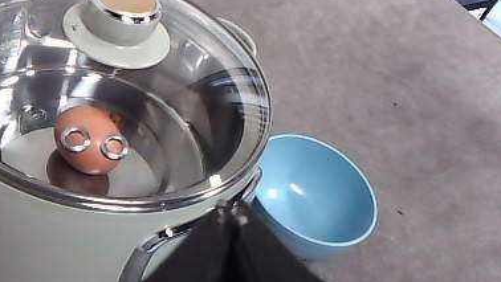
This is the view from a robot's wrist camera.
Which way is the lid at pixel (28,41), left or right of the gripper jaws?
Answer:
Left
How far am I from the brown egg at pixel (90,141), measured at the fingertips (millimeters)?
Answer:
Roughly 301mm
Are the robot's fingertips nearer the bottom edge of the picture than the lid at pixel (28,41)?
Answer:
Yes
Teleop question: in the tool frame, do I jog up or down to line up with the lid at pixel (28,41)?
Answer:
Down
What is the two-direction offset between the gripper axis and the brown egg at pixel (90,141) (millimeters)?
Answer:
98mm left, 102mm down
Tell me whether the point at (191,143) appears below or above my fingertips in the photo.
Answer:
Above
